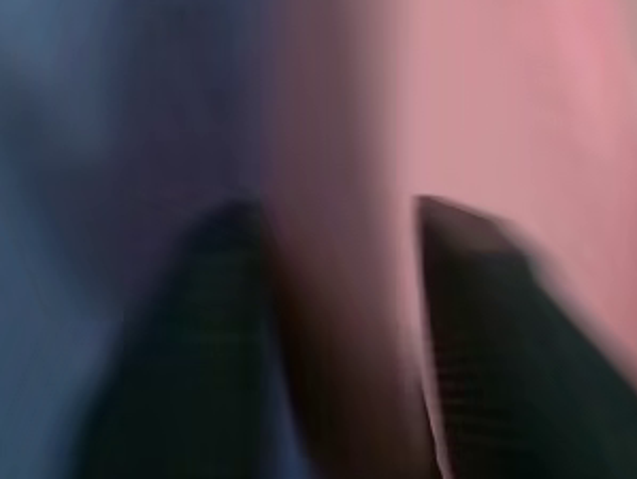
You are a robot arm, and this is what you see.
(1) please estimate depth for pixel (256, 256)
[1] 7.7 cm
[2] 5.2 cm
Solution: [1]
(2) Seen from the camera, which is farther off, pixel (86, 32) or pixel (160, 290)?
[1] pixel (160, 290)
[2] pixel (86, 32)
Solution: [2]
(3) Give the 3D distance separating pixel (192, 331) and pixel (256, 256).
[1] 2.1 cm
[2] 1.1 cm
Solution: [2]
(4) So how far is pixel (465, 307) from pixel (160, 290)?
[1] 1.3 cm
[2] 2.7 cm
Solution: [2]
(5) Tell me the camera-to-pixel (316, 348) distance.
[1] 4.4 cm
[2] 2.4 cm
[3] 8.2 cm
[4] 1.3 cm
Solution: [3]
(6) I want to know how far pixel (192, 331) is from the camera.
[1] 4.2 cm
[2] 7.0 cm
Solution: [2]
